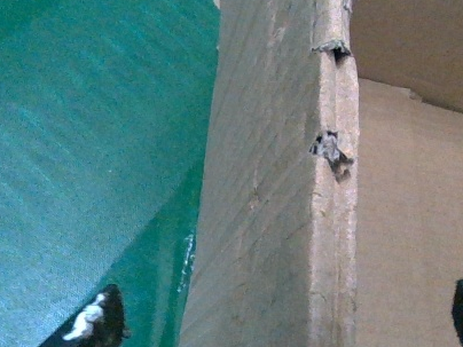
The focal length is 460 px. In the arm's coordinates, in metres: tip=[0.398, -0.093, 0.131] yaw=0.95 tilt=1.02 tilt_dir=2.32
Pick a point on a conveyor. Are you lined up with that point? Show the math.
Conveyor: pixel (15, 139)
Spot straight below the gripper: (293, 298)
Gap right in the picture ≈ -0.101 m
Gap up in the picture ≈ 0.128 m
Picture right, in the arm's axes = (cos(yaw), sin(yaw)) = (cos(0.95), sin(0.95)) = (0.582, 0.813)
Picture up, in the arm's axes = (-sin(yaw), cos(yaw)) = (-0.813, 0.582)
Move = gap right * picture right + gap up * picture up = -0.101 * (0.582, 0.813) + 0.128 * (-0.813, 0.582) = (-0.163, -0.008) m
New position = tip + move = (0.398, -0.093) + (-0.163, -0.008) = (0.235, -0.101) m
Distance to move = sqrt((-0.163)^2 + (-0.008)^2) = 0.163 m
Lined up (within 0.02 m)? 0.163 >= 0.02, so no
